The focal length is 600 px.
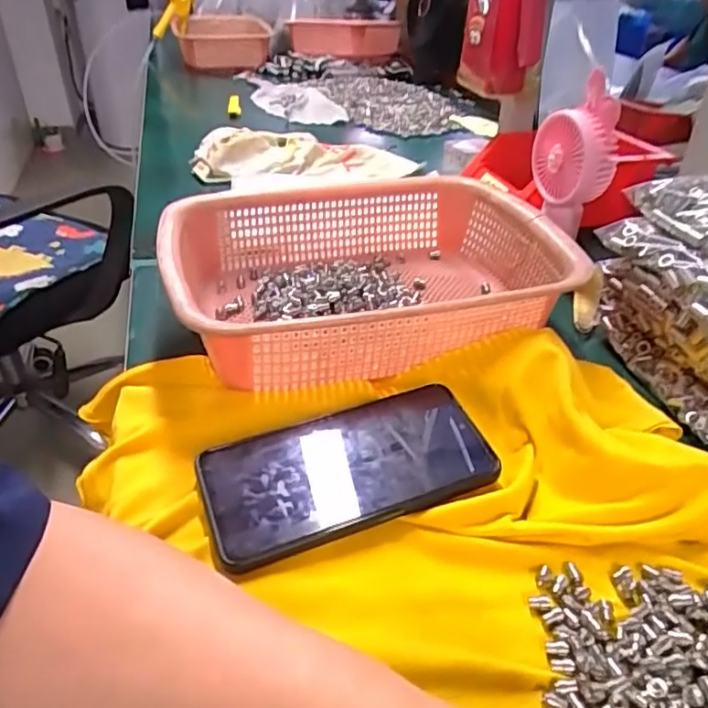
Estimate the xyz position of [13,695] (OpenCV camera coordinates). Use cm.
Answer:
(-11.7, 11.7, 20.7)

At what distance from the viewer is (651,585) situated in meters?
0.301

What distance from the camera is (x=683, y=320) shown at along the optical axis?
1.286ft

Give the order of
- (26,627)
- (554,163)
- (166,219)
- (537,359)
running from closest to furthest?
(26,627) < (537,359) < (166,219) < (554,163)

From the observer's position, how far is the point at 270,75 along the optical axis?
1.342 m

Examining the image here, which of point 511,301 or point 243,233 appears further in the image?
point 243,233

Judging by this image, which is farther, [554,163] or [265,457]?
[554,163]

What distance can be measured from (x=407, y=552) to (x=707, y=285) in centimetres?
24.0

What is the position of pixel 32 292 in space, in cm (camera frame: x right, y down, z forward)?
(-56.4, -10.8, 105.9)

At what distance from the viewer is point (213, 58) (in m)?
1.344

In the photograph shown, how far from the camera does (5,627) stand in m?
0.211

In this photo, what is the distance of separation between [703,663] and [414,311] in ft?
0.741

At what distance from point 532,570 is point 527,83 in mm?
529

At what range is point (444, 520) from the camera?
32.5 centimetres

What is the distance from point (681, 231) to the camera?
0.395 meters

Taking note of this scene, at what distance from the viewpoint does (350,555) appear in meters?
0.316

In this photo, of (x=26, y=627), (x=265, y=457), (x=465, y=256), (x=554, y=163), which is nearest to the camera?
(x=26, y=627)

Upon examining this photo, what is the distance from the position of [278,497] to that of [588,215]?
430 mm

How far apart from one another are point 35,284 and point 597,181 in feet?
3.154

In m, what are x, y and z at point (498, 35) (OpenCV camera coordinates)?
(0.150, -0.330, 0.625)

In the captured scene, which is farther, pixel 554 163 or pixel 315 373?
pixel 554 163

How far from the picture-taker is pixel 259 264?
0.544 meters

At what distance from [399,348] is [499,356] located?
6.6 cm
